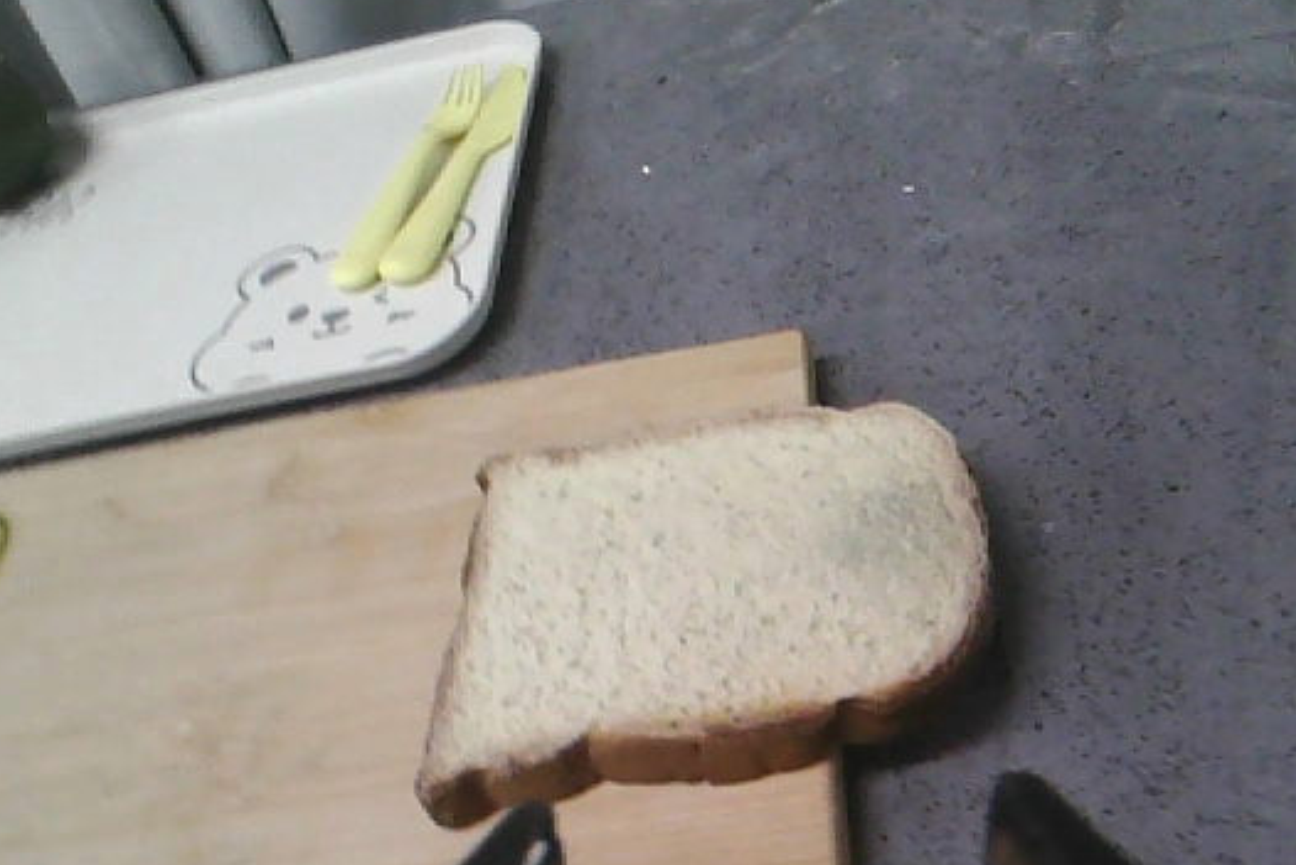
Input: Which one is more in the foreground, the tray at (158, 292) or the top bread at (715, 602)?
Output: top bread
